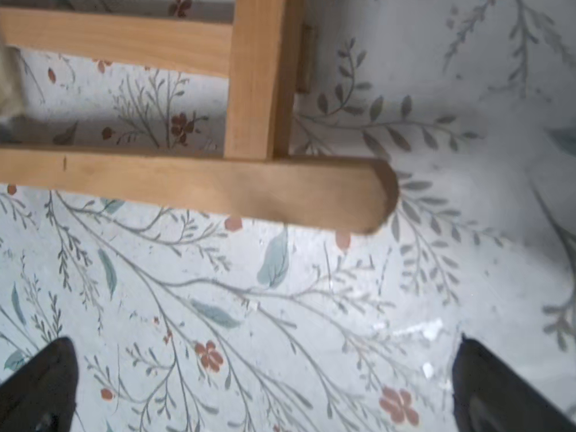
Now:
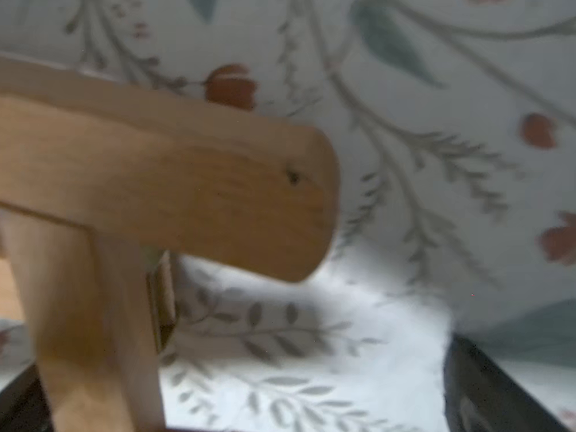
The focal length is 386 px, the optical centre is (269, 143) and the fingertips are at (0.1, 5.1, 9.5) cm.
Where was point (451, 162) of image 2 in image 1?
out of view
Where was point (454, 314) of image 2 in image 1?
[549, 108]
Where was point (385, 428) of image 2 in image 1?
[475, 230]
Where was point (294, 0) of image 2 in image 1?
out of view
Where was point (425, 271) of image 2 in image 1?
[525, 65]
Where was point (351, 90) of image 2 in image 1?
out of view
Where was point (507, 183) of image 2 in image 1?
out of view
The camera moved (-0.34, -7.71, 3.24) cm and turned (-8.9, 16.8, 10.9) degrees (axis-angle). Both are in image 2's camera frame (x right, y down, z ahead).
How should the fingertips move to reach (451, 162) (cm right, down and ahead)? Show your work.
Match in image 1: out of view, so can't triangulate
Estimated depth ≈ 8.0 cm
Right of the camera = (x - centre x) × depth / focal length = (451 - 269) × 8.0 / 386 = 3.8 cm
Down from the camera = (y - centre y) × depth / focal length = (162 - 143) × 8.0 / 386 = 0.4 cm
Offset = (right, down, depth) - fingertips = (3.8, 0.4, 8.0) - (0.1, 5.1, 9.5) = (3.7, -4.7, -1.5) cm
If I closed now, would that point be between the fingertips? no
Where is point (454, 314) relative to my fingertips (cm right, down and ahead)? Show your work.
Match in image 1: (549, 108)
Lens distortion: small
With the camera's turn undone = (549, 108) rotated by (8.9, -16.8, -10.9) degrees = (394, 19)
Disparity in y = 19 - 314 = -295 px
Pixels from centre = 19 - 143 = -124 px
Depth = (focal length × move down - pixels from centre × move ahead) / disparity = (386 × (-7.71) - (-124) × 3.24) / (-295) = (-2976.06 - (-401.76)) / (-295) = -2574.3 / (-295) = 8.7 cm
Right of the camera ≈ 4.2 cm
Down from the camera ≈ 3.6 cm
Offset = (right, down, depth) - fingertips = (4.2, 3.6, 8.7) - (0.1, 5.1, 9.5) = (4.1, -1.5, -0.8) cm
If I closed now, would that point be between the fingertips? maybe
